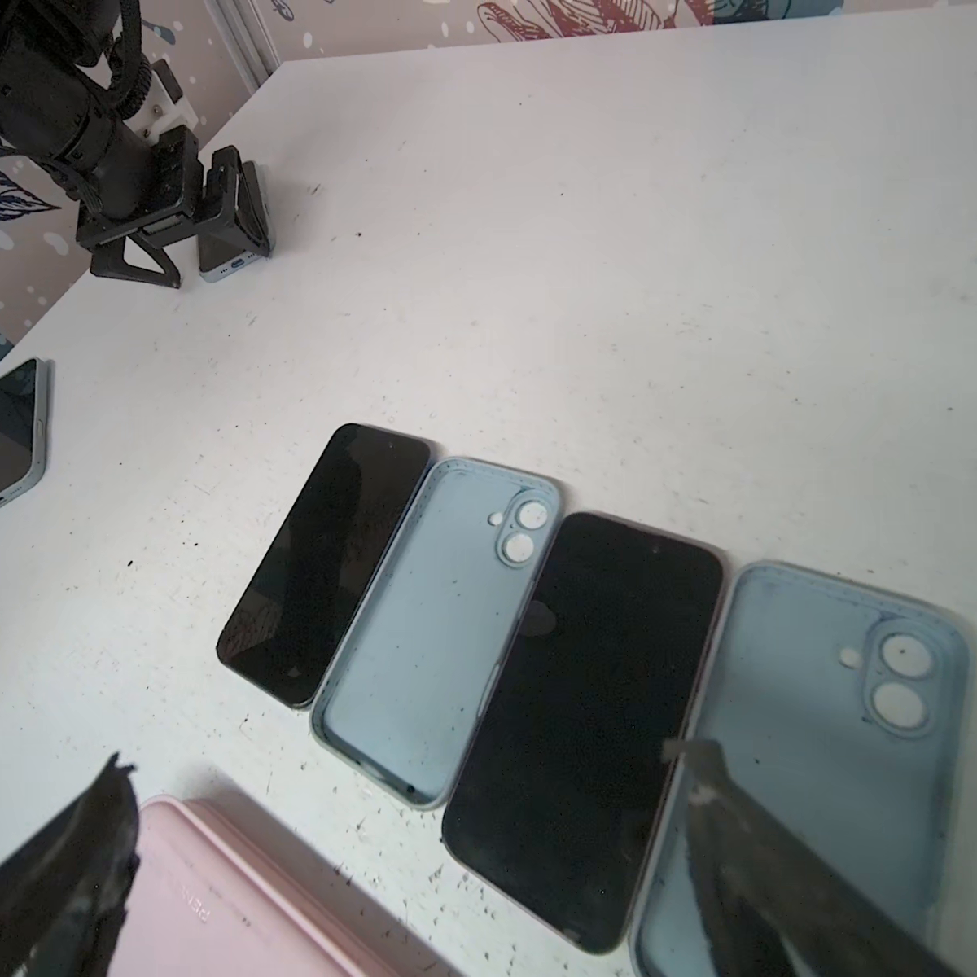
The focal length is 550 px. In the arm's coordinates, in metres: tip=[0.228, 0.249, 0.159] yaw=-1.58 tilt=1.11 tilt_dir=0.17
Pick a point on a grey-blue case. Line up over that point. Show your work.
Grey-blue case: pixel (411, 676)
Where the gripper would land: (537, 843)
Offset right in the image ≈ -0.049 m
Offset up in the image ≈ 0.063 m
Image right, in the arm's axes = (cos(yaw), sin(yaw)) = (cos(-1.58), sin(-1.58)) = (-0.009, -1.000)
Image up, in the arm's axes = (-sin(yaw), cos(yaw)) = (1.000, -0.009)
Move = offset right × image right + offset up × image up = -0.049 × (-0.009, -1.000) + 0.063 × (1.000, -0.009) = (0.063, 0.048) m
Goal = tip + move = (0.228, 0.249) + (0.063, 0.048) = (0.291, 0.297) m
Length of the move = √(0.063² + 0.048²) = 0.079 m
Lined up to begin with (within 0.02 m)? 0.079 ≥ 0.02, so no
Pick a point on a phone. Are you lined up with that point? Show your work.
Phone: pixel (313, 575)
Where the gripper would land: (537, 843)
Offset right in the image ≈ -0.101 m
Offset up in the image ≈ 0.116 m
Image right, in the arm's axes = (cos(yaw), sin(yaw)) = (cos(-1.58), sin(-1.58)) = (-0.009, -1.000)
Image up, in the arm's axes = (-sin(yaw), cos(yaw)) = (1.000, -0.009)
Move = offset right × image right + offset up × image up = -0.101 × (-0.009, -1.000) + 0.116 × (1.000, -0.009) = (0.117, 0.100) m
Goal = tip + move = (0.228, 0.249) + (0.117, 0.100) = (0.345, 0.349) m
Length of the move = √(0.117² + 0.100²) = 0.154 m
Lined up (within 0.02 m)? 0.154 ≥ 0.02, so no
